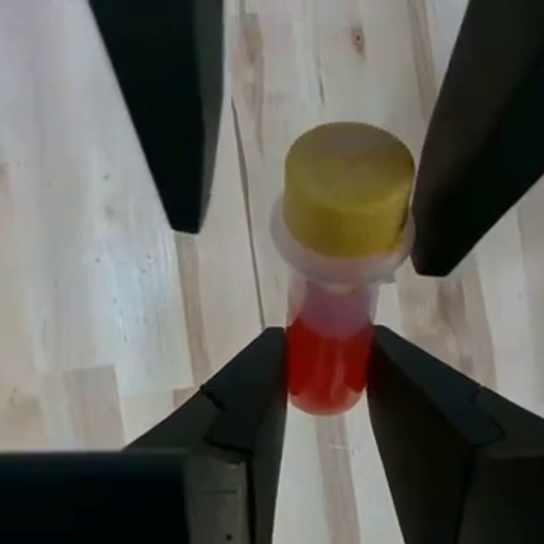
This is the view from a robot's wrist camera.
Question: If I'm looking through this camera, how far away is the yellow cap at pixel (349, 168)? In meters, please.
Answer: 0.059 m

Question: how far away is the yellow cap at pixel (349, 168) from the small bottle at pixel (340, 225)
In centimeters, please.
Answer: 0.7 cm

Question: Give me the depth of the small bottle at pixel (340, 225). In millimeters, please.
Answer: 58 mm

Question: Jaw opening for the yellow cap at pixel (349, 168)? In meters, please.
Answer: 0.015 m

